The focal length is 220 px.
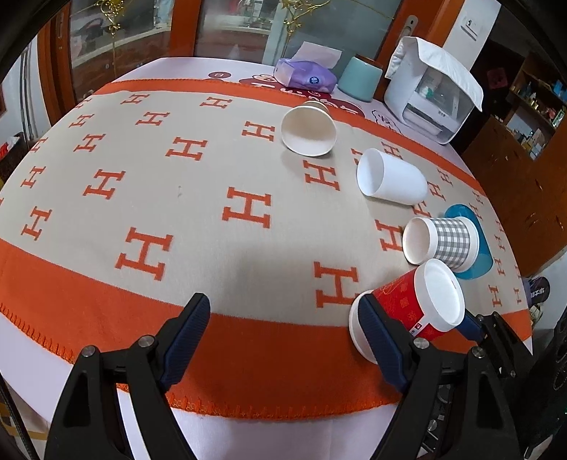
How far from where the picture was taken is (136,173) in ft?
0.681

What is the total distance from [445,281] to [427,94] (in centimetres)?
62.0

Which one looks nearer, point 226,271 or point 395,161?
point 226,271

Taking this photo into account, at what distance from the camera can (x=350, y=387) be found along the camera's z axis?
5.57 inches

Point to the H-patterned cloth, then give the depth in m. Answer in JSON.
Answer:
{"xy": [174, 174], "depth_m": 0.219}

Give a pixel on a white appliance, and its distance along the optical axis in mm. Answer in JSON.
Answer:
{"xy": [433, 98], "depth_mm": 461}

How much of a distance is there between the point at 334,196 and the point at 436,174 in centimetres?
33.8

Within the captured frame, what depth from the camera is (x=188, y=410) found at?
4.16 inches

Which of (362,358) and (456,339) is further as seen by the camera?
(456,339)

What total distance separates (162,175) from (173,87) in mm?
291

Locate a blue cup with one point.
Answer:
(483,261)

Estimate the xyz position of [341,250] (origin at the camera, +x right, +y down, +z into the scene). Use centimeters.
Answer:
(5.8, 2.1, 21.8)

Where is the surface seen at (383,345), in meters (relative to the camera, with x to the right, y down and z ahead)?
(0.042, 0.048, 0.078)

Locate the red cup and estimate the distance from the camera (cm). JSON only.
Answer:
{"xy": [409, 308], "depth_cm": 12.0}

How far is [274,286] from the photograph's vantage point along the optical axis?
0.589ft

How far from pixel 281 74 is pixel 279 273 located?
0.501 m

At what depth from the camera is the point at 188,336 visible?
3.25 inches

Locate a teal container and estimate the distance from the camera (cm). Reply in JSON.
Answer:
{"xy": [362, 78], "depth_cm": 50.0}

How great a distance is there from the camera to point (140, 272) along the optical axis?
15.3 centimetres

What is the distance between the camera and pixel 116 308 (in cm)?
13.0

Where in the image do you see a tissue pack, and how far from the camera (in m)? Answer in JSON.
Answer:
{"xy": [306, 75], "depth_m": 0.442}

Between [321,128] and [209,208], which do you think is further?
[321,128]

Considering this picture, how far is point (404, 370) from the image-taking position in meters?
0.059
